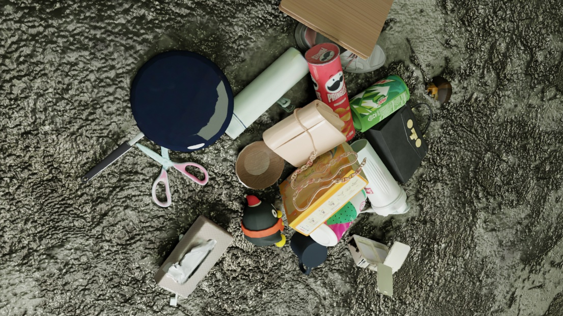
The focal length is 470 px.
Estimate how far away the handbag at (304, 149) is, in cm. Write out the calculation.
Edge pixels: (280, 156), (338, 114)
Real span across the line of sight ≈ 15.1 cm
Span in the image = sqrt((338 - 280)^2 + (156 - 114)^2) = 72 px
Distance from the camera = focal length * real span / span in the image = 470 * 15.1 / 72 = 98.6 cm
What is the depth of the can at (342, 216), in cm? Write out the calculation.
Edge pixels: (311, 238), (365, 193)
Real span across the line of sight ≈ 17.4 cm
Span in the image = sqrt((365 - 311)^2 + (238 - 193)^2) = 70 px
Distance from the camera = focal length * real span / span in the image = 470 * 17.4 / 70 = 116.8 cm
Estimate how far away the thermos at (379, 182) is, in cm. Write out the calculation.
Edge pixels: (365, 139), (393, 214)
Real span across the line of sight ≈ 20.7 cm
Span in the image = sqrt((393 - 365)^2 + (214 - 139)^2) = 80 px
Distance from the camera = focal length * real span / span in the image = 470 * 20.7 / 80 = 121.6 cm
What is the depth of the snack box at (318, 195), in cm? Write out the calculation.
Edge pixels: (287, 223), (363, 163)
Real span across the line of sight ≈ 22.1 cm
Span in the image = sqrt((363 - 287)^2 + (223 - 163)^2) = 97 px
Distance from the camera = focal length * real span / span in the image = 470 * 22.1 / 97 = 107.1 cm
